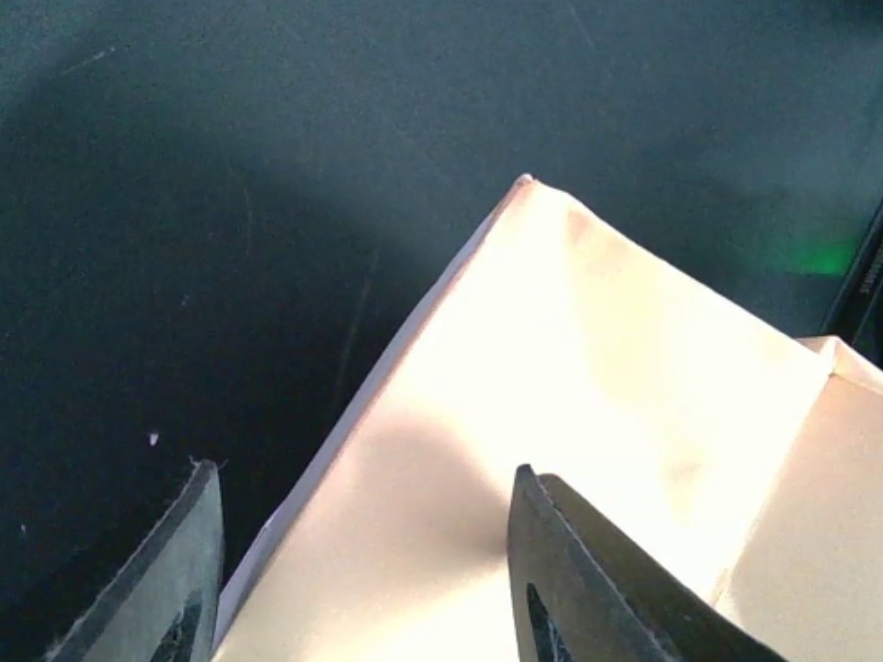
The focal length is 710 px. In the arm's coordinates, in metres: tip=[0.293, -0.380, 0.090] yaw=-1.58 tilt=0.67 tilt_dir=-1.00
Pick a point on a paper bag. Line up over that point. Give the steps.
Paper bag: at (660, 400)
Going straight down, the gripper lands at: (359, 504)
Gap right in the picture ≈ 0.054 m
Gap up in the picture ≈ 0.008 m
Picture right, in the arm's axes = (cos(yaw), sin(yaw)) = (cos(-1.58), sin(-1.58)) = (-0.009, -1.000)
Picture up, in the arm's axes = (-sin(yaw), cos(yaw)) = (1.000, -0.009)
Move = gap right × picture right + gap up × picture up = 0.054 × (-0.009, -1.000) + 0.008 × (1.000, -0.009) = (0.008, -0.054) m
New position = tip + move = (0.293, -0.380) + (0.008, -0.054) = (0.301, -0.434) m
Distance to move = √(0.008² + (-0.054)²) = 0.055 m
Lined up to begin with (within 0.02 m)? 0.055 ≥ 0.02, so no
